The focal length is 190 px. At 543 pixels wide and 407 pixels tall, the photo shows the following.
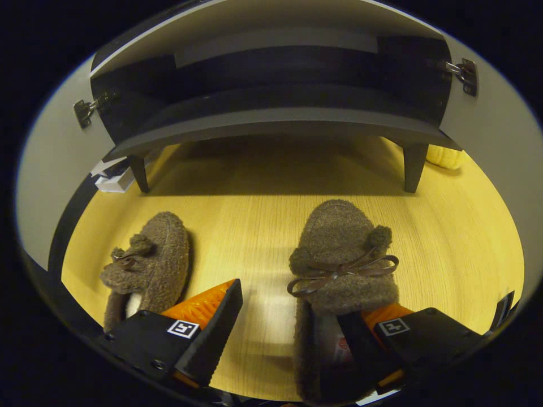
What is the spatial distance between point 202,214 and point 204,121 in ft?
0.47

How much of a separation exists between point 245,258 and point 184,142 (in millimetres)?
164

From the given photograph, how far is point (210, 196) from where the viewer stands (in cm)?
26.5

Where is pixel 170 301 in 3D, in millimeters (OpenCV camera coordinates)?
(-105, 110, 135)

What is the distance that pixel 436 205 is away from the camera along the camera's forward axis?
0.636ft

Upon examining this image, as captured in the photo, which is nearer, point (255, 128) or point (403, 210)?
point (255, 128)

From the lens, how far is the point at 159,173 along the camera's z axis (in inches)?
13.15

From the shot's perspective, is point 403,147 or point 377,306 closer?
point 377,306

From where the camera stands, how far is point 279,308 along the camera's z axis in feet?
0.49

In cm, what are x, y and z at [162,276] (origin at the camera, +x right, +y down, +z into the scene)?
(-10.6, 7.7, 13.6)

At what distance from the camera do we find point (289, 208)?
230 mm

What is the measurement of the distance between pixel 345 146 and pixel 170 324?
1.239 feet

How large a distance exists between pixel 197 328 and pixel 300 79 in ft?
1.47

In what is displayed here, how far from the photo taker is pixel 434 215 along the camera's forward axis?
183mm

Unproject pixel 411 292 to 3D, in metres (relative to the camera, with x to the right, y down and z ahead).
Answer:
(0.149, 0.110, 0.127)

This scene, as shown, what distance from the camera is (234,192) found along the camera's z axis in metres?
0.26

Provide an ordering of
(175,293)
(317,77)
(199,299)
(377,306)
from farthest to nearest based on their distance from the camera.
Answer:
(317,77) > (175,293) > (199,299) > (377,306)

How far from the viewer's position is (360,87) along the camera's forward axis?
0.892ft

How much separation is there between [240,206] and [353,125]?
7.08 inches

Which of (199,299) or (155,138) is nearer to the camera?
(199,299)

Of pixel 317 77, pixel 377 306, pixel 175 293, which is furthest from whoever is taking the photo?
pixel 317 77

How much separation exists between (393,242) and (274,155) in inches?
9.77

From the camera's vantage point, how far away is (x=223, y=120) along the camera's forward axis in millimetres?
172
